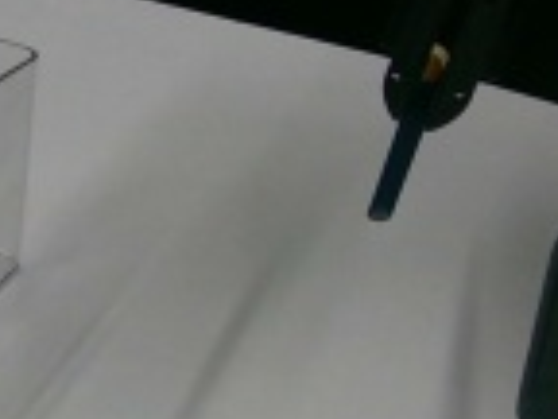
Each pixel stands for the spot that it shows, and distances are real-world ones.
Question: Distance, the spot at pixel x=114, y=133 to the spot at pixel x=75, y=126? Use a full sentence.
Answer: The distance separating the spot at pixel x=114, y=133 and the spot at pixel x=75, y=126 is roughly 0.021 m.

Question: Distance, the spot at pixel x=238, y=347 to the spot at pixel x=494, y=102? Use a full sentence.
Answer: The distance separating the spot at pixel x=238, y=347 and the spot at pixel x=494, y=102 is roughly 0.331 m.

Question: Distance, the spot at pixel x=40, y=234 to the spot at pixel x=253, y=126? Use a full sentence.
Answer: The distance separating the spot at pixel x=40, y=234 and the spot at pixel x=253, y=126 is roughly 0.169 m.

Question: How much distance separates the camera from the spot at pixel x=238, y=347? Use a full sentence.
Answer: The range from the camera to the spot at pixel x=238, y=347 is 0.304 m.

